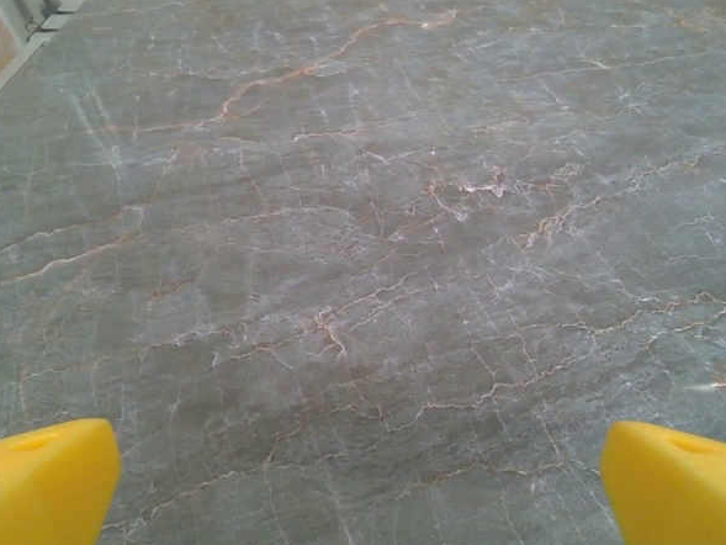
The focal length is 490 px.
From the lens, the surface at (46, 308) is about 20.1 cm away.
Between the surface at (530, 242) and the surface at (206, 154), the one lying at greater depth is the surface at (206, 154).
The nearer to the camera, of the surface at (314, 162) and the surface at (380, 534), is the surface at (380, 534).
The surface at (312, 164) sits 25.1 cm from the camera.
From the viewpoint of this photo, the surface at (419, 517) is 15.2 cm away.
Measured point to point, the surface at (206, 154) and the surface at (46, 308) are 10.9 cm apart.
